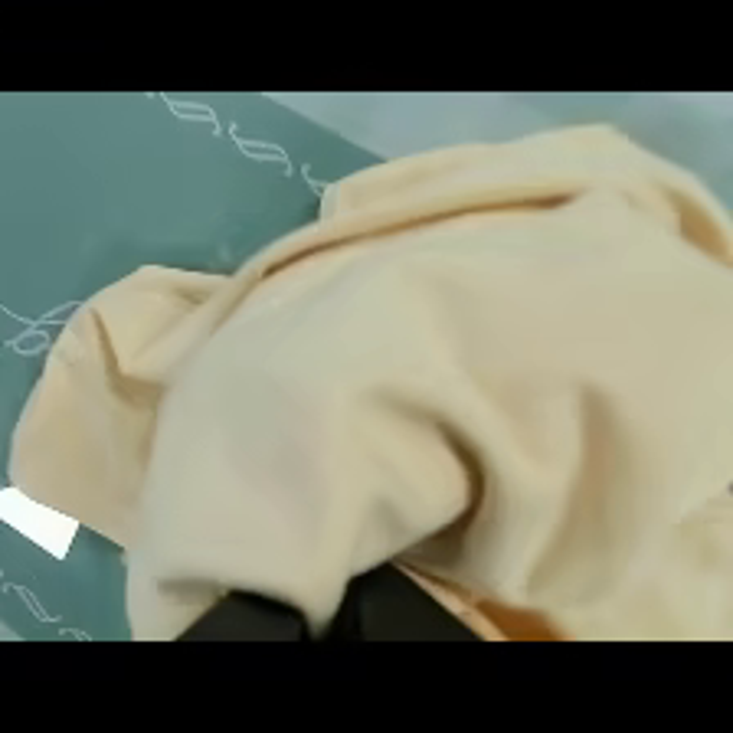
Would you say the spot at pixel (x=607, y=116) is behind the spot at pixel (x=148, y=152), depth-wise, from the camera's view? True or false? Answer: False
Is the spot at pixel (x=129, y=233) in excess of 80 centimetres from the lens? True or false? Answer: False
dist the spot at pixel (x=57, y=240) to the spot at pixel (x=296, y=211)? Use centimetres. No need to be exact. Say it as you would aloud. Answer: Twelve centimetres
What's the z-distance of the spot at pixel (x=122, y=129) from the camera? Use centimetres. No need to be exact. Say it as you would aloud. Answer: Thirty-three centimetres
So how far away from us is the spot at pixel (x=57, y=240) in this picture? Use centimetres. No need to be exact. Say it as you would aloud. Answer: Thirty-five centimetres
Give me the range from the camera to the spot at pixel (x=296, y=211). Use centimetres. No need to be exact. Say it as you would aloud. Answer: Thirty-one centimetres
